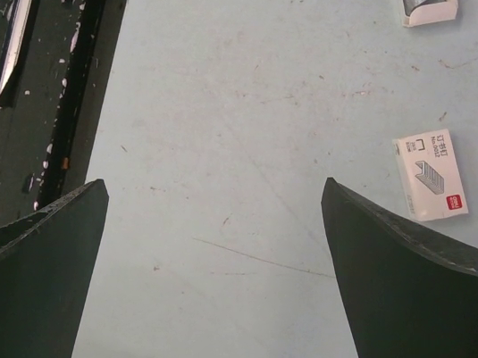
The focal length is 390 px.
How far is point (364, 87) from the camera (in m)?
0.27
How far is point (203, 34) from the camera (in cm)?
29.0
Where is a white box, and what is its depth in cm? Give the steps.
Location: (425, 154)
Edges: (420, 134), (440, 218)
Size in pixels = sqrt((440 - 420)^2 + (218 - 134)^2) = 86 px
Actual size: about 5.3 cm
Depth = focal length * actual size / size in pixels = 390 * 5.3 / 86 = 24.0 cm
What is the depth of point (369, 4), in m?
0.27
